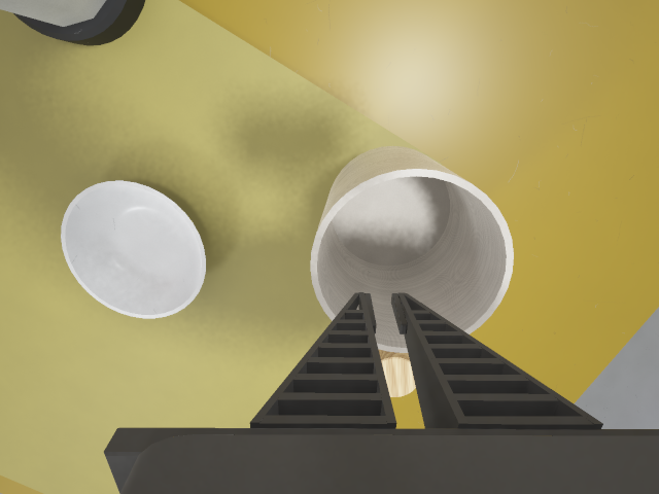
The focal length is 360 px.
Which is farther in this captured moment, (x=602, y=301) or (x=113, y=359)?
(x=113, y=359)

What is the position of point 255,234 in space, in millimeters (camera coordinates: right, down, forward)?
(-54, -10, 269)

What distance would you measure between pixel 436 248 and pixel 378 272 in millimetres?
43

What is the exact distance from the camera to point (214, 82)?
23.5 centimetres

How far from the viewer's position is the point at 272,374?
31.3 centimetres

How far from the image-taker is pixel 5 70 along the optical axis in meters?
0.241

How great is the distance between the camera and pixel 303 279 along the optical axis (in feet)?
0.918

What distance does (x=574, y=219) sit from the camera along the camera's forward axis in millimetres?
252

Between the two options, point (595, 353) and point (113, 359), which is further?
point (113, 359)

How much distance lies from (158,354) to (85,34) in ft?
0.787

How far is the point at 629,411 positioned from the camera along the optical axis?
15.84 inches

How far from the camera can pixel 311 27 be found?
222 mm

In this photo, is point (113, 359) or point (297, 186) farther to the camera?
point (113, 359)

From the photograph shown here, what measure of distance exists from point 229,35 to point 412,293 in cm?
19.5

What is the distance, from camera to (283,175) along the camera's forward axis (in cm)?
25.3

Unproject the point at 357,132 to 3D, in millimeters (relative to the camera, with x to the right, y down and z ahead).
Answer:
(19, -76, 240)

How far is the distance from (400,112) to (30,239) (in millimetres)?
294
